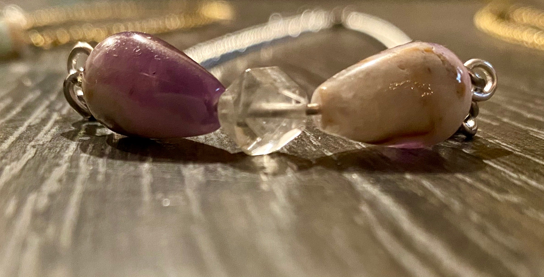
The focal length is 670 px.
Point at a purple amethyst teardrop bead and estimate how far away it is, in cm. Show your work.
Pixel: (149, 88)
Opposite edges: (85, 65), (216, 112)
Apparent size = sqrt((216 - 85)^2 + (112 - 65)^2) = 139 px
Actual size ≈ 1.4 cm
Depth = focal length * actual size / apparent size = 670 * 1.4 / 139 = 6.7 cm
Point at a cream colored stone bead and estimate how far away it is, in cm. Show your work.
Pixel: (397, 97)
Opposite edges: (320, 110), (470, 85)
Apparent size = sqrt((470 - 320)^2 + (110 - 85)^2) = 152 px
Actual size ≈ 1.5 cm
Depth = focal length * actual size / apparent size = 670 * 1.5 / 152 = 6.6 cm
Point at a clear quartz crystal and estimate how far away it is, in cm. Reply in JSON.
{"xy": [263, 111], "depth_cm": 6.6}
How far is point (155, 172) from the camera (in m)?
0.064
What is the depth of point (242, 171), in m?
0.065
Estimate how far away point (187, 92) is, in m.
0.068
